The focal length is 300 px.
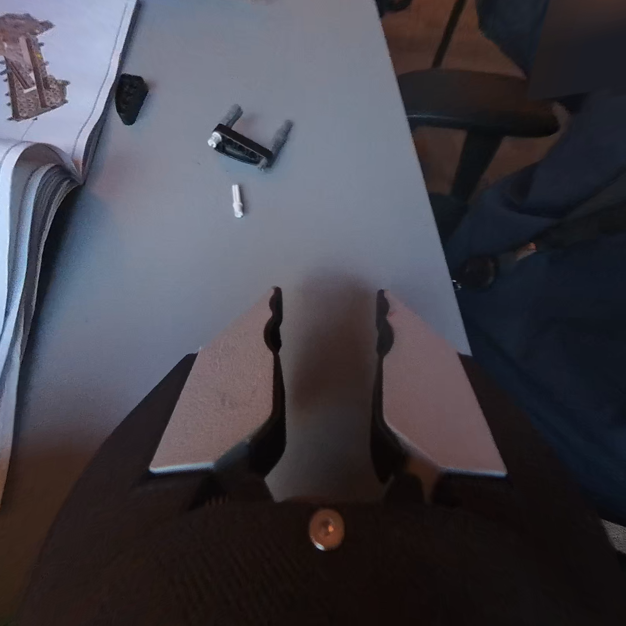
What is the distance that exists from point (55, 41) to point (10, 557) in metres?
0.321

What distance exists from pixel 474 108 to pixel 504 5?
9.7 centimetres

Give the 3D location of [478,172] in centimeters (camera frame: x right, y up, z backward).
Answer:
(27.9, 23.3, -49.0)

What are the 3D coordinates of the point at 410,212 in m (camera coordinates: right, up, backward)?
(0.069, 0.069, -0.206)

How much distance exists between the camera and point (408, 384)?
8.0 cm

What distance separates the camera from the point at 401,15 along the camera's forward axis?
1635 millimetres

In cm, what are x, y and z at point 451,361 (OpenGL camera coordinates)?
(4.2, -1.5, -8.7)

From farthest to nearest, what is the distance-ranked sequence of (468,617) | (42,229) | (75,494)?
(42,229) > (75,494) > (468,617)

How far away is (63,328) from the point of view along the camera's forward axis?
0.525 ft

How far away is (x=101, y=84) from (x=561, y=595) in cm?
32.7

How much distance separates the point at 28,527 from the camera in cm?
12.8

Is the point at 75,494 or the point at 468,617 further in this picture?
the point at 75,494

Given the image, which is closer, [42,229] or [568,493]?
[568,493]

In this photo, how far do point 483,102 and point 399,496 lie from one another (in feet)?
1.594

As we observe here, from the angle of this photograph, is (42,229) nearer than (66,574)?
No

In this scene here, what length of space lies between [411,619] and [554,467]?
1.70 inches

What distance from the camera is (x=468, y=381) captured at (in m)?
0.080

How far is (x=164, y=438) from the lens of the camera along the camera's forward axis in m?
0.070

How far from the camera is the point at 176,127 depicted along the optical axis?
0.714 ft

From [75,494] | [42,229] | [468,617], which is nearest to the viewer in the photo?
[468,617]

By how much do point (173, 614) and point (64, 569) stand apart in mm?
23

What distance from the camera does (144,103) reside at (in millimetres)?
223

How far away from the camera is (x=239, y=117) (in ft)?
0.695
